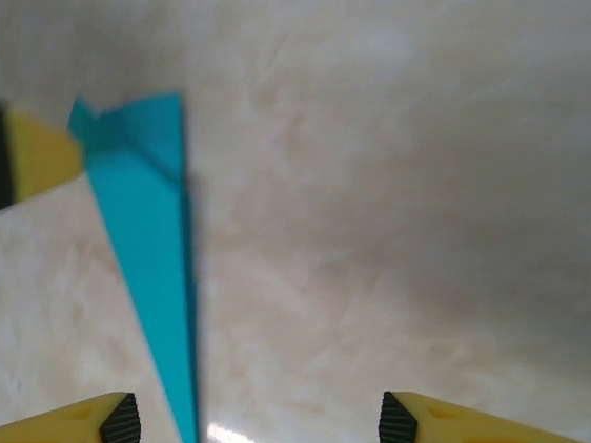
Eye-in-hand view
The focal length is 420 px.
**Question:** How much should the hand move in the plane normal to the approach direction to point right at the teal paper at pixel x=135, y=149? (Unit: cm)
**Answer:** The gripper should go 6.8 cm to the left and 2.6 cm up.

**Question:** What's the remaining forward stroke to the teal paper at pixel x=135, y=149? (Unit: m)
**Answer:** Close to 0.165 m.

